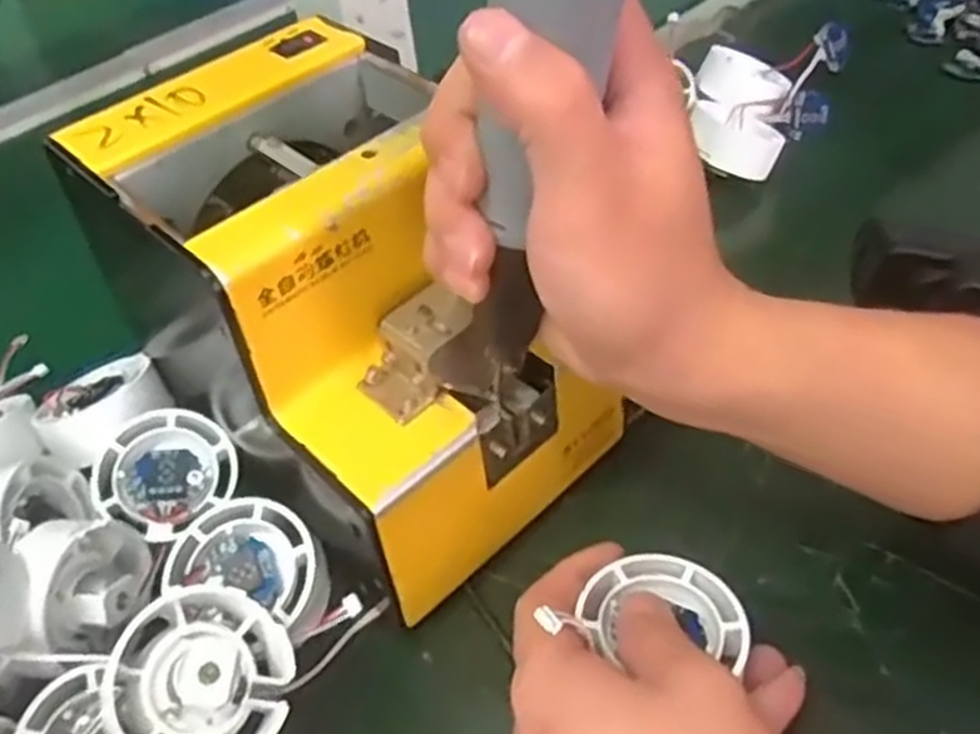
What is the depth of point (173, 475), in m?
0.357
